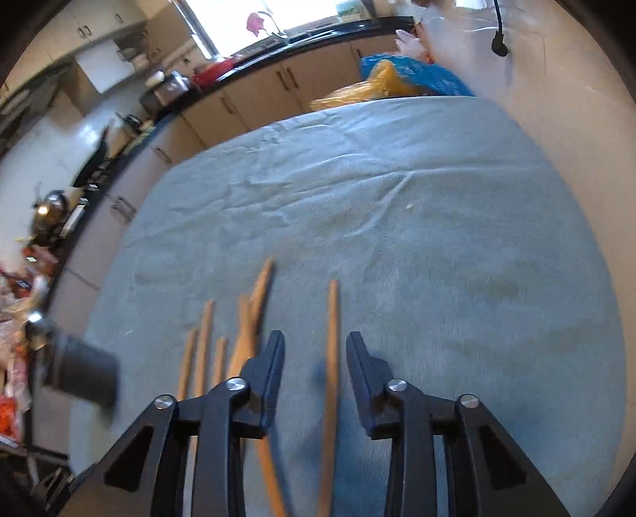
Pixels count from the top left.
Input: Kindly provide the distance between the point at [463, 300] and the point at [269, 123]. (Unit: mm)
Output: 1470 mm.
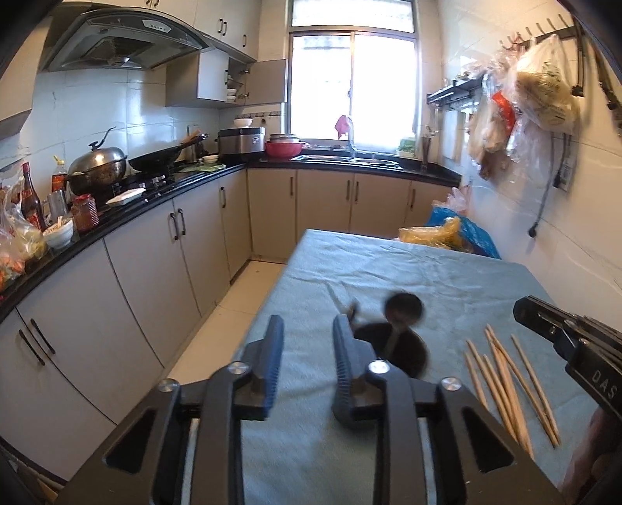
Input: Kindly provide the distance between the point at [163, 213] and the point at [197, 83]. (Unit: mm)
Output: 953 mm.
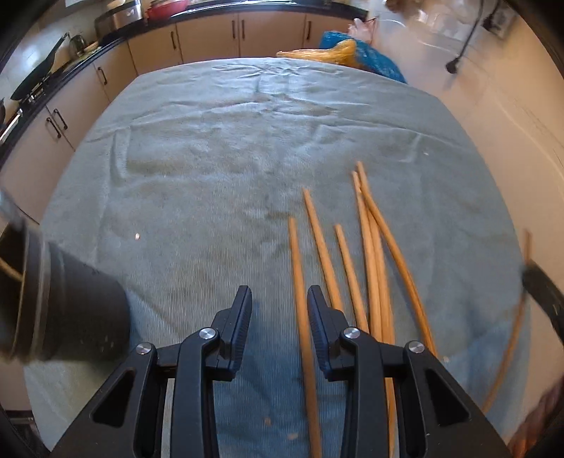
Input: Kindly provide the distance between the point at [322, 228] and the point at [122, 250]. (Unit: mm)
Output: 172 mm.
